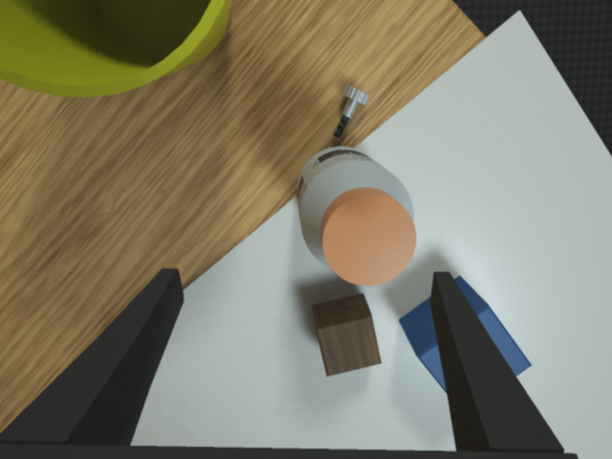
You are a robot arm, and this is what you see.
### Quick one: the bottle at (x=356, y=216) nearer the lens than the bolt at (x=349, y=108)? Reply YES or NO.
YES

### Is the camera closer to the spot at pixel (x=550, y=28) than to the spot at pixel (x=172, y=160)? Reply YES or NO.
NO

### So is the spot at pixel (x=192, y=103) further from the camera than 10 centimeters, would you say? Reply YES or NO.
YES

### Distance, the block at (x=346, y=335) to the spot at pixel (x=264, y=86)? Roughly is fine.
They're about 12 centimeters apart.

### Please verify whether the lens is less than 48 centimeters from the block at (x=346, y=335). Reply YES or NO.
YES

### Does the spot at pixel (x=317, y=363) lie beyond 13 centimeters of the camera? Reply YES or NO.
YES

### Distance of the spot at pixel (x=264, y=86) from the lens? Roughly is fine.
Depth: 23 centimeters.

